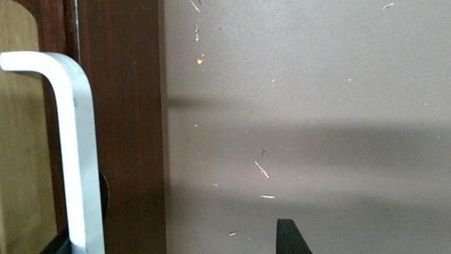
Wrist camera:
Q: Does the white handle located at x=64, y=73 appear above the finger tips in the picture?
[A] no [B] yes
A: [B] yes
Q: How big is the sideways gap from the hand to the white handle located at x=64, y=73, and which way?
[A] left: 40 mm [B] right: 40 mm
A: [A] left: 40 mm
